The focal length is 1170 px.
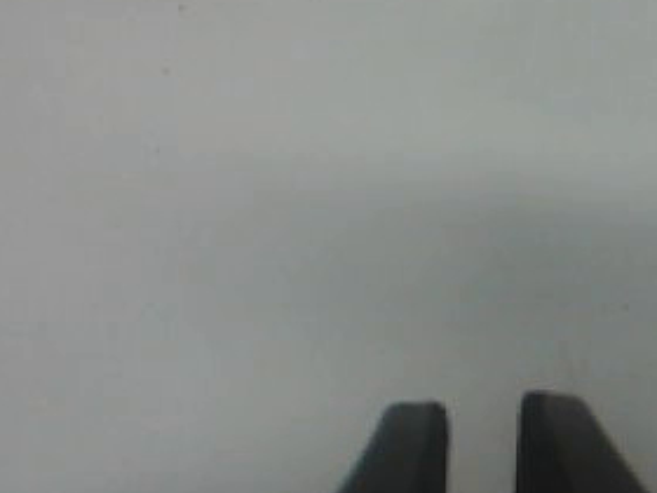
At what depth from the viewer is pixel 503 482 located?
0.767 feet

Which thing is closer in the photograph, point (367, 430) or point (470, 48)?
point (470, 48)

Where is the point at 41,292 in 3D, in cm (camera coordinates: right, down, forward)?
(-5.3, 0.8, 22.9)

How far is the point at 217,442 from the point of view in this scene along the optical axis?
0.235 m

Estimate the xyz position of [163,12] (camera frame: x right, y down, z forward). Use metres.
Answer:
(-0.029, -0.042, 0.215)

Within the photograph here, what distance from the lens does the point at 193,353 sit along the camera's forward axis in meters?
0.230

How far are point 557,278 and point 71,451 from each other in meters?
0.099

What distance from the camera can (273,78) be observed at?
216 millimetres

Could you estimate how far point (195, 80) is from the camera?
0.712 ft

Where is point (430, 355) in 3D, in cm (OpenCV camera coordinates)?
(2.0, 2.1, 22.8)

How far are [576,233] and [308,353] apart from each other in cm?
5.6

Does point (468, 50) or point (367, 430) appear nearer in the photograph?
point (468, 50)

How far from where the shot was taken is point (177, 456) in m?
0.236

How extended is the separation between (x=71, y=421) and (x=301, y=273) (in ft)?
0.173

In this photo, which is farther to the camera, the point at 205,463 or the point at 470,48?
the point at 205,463

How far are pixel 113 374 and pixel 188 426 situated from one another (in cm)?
1.7

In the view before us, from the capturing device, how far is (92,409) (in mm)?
234

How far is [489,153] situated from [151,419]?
3.26 inches

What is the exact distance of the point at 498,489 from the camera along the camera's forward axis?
0.234 meters

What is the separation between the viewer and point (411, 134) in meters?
0.217
